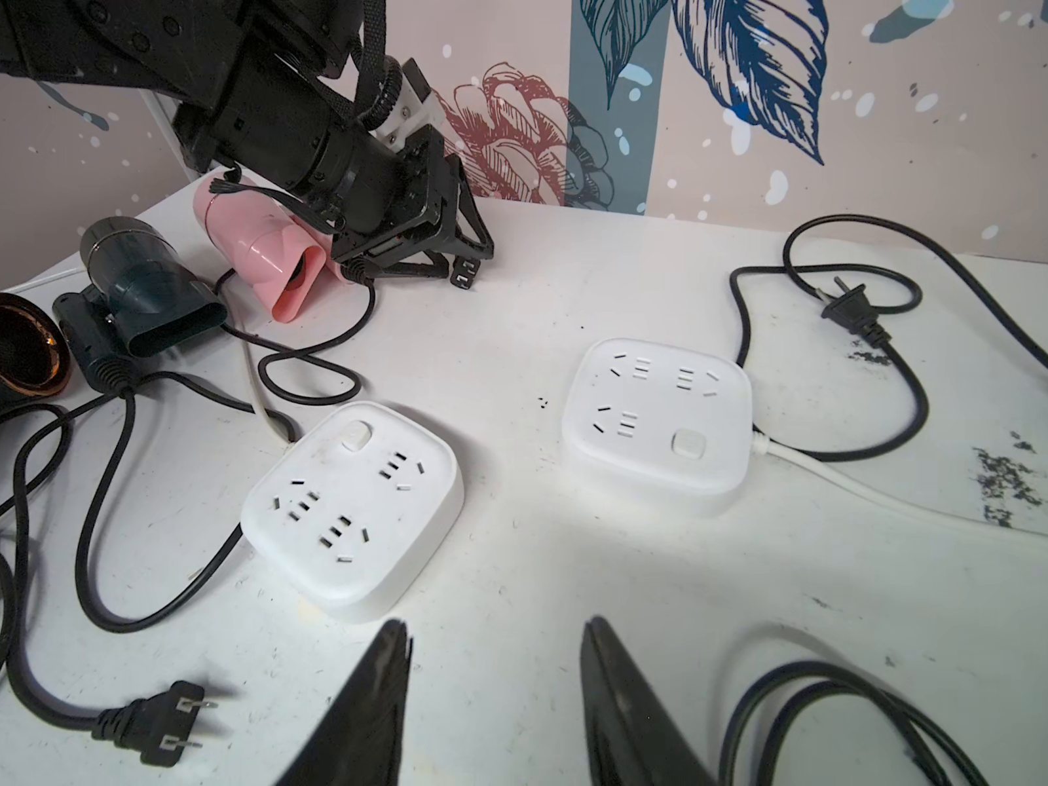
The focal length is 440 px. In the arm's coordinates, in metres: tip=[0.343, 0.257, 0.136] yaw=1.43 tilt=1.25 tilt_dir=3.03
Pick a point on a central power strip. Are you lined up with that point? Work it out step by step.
Central power strip: at (352, 507)
Going straight down, the gripper lands at: (527, 744)
Error right in the picture ~ -0.085 m
Error up in the picture ~ 0.089 m
Picture right, in the arm's axes = (cos(yaw), sin(yaw)) = (cos(1.43), sin(1.43)) = (0.140, 0.990)
Picture up, in the arm's axes = (-sin(yaw), cos(yaw)) = (-0.990, 0.140)
Move = error right * picture right + error up * picture up = -0.085 * (0.140, 0.990) + 0.089 * (-0.990, 0.140) = (-0.100, -0.072) m
Target = tip + move = (0.343, 0.257) + (-0.100, -0.072) = (0.243, 0.185) m
Length of the move = sqrt((-0.100)**2 + (-0.072)**2) = 0.123 m
Lined up (within 0.02 m)? 0.123 >= 0.02, so no
